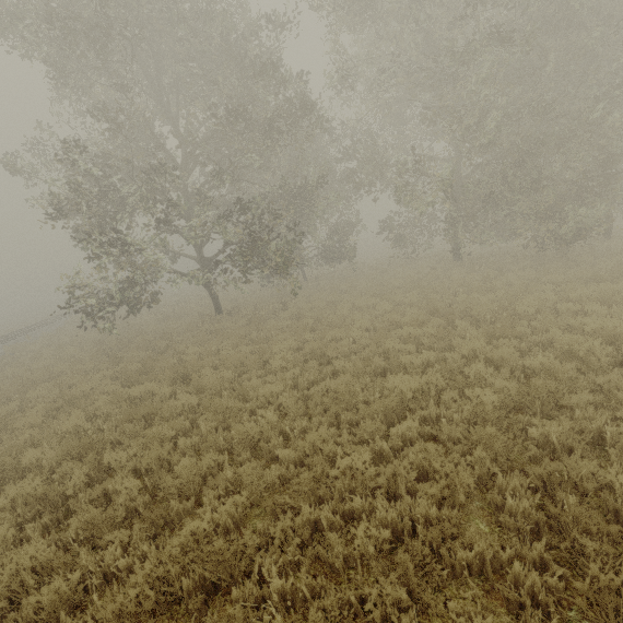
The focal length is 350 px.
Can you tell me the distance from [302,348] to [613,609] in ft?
30.0

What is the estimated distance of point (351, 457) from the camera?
4887 millimetres

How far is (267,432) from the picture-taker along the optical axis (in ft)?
21.6

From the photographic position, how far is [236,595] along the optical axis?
359 cm

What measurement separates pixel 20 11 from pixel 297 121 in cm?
991

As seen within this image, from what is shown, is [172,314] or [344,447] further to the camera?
[172,314]

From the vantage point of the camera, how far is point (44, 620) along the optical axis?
13.2 ft

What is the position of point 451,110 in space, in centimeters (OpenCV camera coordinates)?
(554, -790, 1404)

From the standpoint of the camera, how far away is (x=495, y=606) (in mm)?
3322

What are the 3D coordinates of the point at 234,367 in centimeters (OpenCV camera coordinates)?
(-234, 172, 1056)

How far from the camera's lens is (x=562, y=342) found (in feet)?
24.2

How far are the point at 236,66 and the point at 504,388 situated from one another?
49.5ft

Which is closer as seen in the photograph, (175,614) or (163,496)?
(175,614)

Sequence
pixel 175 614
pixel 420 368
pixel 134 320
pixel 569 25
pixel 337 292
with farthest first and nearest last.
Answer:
pixel 134 320 > pixel 337 292 > pixel 569 25 > pixel 420 368 > pixel 175 614

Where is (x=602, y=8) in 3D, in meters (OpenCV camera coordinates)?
(10.89, -11.33, 13.42)

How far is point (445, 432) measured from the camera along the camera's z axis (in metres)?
5.68

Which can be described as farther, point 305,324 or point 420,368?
point 305,324

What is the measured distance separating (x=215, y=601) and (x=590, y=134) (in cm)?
1852

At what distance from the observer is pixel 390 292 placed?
15.5m

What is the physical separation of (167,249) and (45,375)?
8.06 metres

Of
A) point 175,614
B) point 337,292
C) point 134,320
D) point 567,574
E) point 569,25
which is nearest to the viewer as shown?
point 567,574

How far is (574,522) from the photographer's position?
3.54 metres

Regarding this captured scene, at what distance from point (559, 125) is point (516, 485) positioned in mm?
18196
